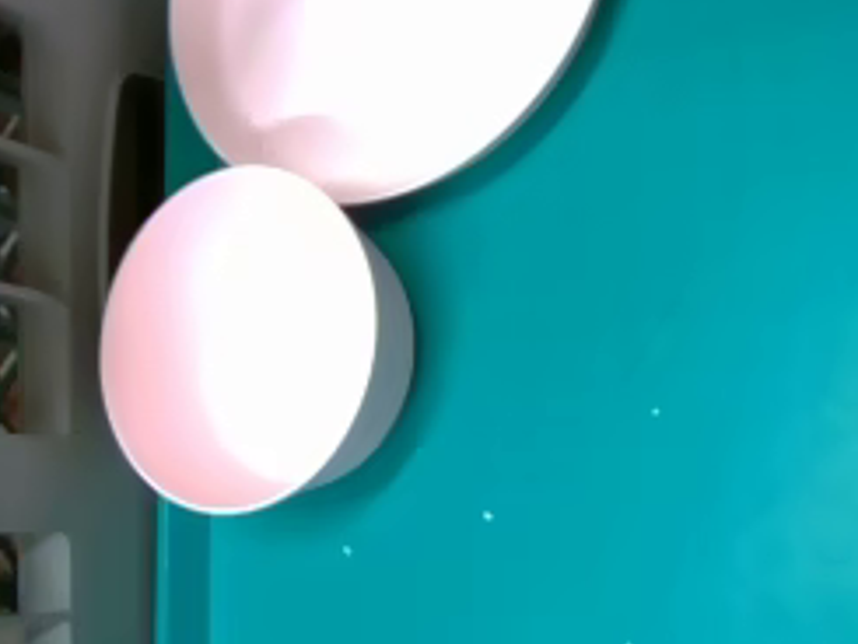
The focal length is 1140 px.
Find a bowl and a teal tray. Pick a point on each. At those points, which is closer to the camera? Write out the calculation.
Bowl: at (257, 309), depth: about 42.6 cm
Teal tray: at (607, 561), depth: about 37.1 cm
Comparison: 37.1 < 42.6
Answer: teal tray
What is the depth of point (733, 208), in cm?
35.9
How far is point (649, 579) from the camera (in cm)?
36.5
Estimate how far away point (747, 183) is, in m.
0.357
